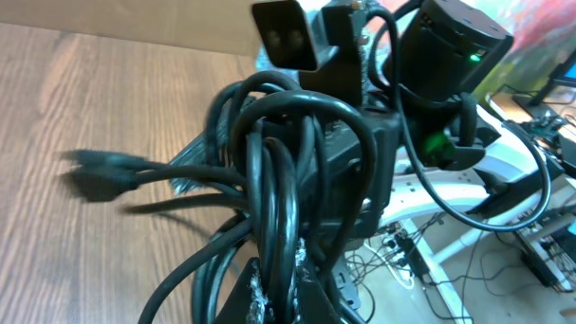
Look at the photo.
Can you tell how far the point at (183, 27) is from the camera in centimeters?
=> The point at (183, 27) sits 71.3 cm from the camera.
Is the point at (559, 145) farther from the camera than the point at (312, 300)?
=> yep
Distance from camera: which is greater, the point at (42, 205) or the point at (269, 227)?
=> Looking at the point at (42, 205) and the point at (269, 227), the one further back is the point at (42, 205).
